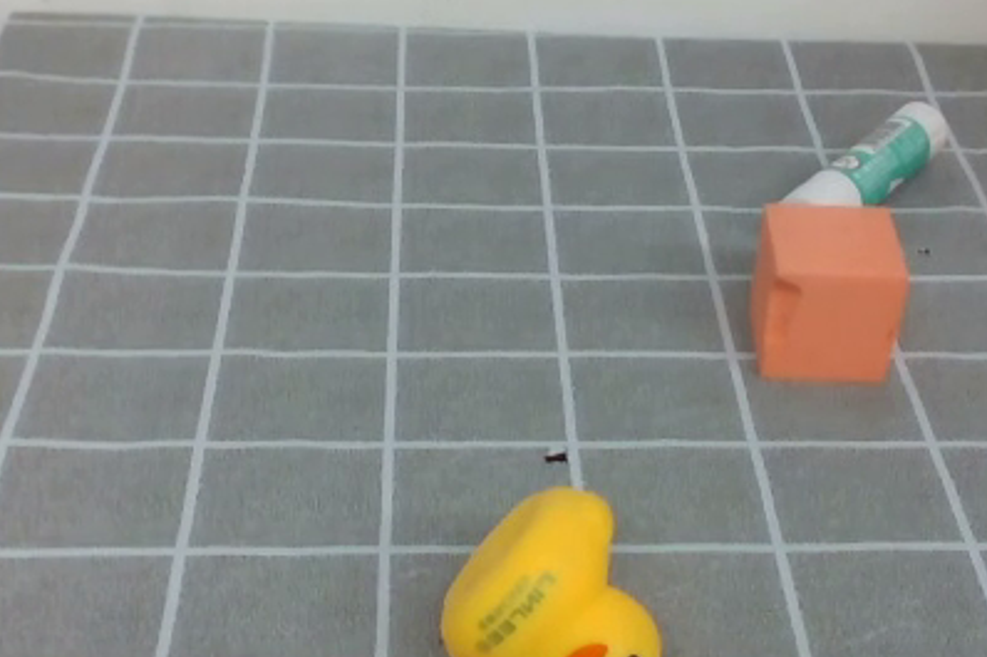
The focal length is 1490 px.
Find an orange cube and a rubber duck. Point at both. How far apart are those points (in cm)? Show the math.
Orange cube: pixel (829, 286), depth ~ 41.1 cm
Rubber duck: pixel (531, 608), depth ~ 32.6 cm
Difference in the image plane ~ 11.4 cm
Depth difference = 41.1 - 32.6 = 8.5 cm
Straight-line distance = sqrt(difference in the image plane**2 + depth difference**2) = sqrt(11.4**2 + 8.5**2) = 14.2 cm
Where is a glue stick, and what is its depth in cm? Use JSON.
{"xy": [869, 172], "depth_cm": 48.6}
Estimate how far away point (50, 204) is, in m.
0.486
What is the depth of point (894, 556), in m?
0.377
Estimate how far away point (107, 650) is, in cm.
34.6
